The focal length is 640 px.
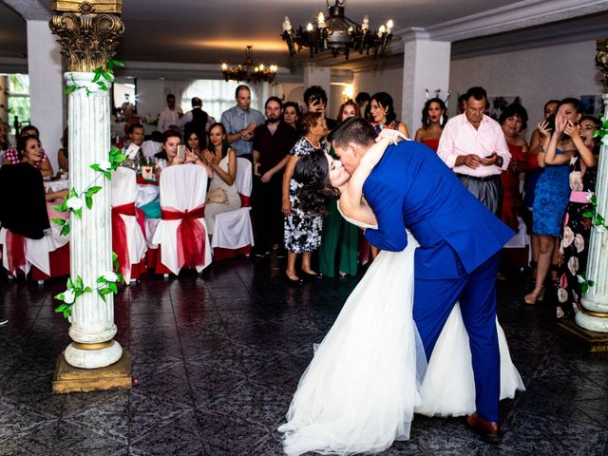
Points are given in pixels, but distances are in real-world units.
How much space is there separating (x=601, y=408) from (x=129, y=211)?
3870 mm

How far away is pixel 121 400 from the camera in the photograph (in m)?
3.39

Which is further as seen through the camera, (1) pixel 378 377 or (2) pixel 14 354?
(2) pixel 14 354

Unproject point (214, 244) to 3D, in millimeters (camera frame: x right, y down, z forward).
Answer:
(-930, 172, 6668)

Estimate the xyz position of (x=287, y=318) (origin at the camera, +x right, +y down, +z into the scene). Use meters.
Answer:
(-0.12, 0.68, 4.84)

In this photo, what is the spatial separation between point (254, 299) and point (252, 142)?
286cm

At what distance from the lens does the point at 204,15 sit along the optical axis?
8.25 metres

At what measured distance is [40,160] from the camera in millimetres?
5742

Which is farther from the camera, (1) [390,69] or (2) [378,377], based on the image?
(1) [390,69]

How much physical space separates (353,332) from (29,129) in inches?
197

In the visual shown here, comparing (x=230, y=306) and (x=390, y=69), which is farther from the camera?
(x=390, y=69)

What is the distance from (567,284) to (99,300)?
3416mm

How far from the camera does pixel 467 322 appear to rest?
296 cm

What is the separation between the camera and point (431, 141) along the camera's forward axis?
680cm

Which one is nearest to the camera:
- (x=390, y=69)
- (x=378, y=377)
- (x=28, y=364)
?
(x=378, y=377)

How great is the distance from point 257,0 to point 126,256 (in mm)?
3187

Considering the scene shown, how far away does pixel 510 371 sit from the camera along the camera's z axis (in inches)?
133

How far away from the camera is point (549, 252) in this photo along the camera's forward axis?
5293 millimetres

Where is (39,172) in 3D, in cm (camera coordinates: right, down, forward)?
(-223, -47, 542)

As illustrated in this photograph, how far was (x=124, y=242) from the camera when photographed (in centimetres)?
558

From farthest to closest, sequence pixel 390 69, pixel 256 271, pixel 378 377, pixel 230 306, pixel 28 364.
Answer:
pixel 390 69, pixel 256 271, pixel 230 306, pixel 28 364, pixel 378 377

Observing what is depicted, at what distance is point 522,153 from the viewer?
21.0 feet

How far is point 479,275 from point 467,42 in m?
8.79
